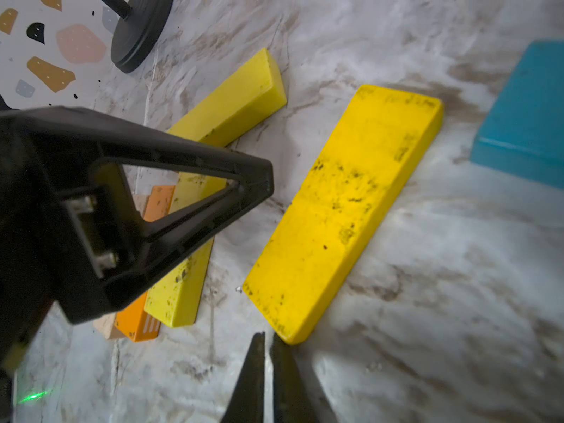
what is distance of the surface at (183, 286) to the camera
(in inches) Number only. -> 4.7
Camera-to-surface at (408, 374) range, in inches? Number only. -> 3.0
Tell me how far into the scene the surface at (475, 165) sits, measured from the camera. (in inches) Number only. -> 3.1
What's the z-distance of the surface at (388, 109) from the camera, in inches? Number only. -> 3.3
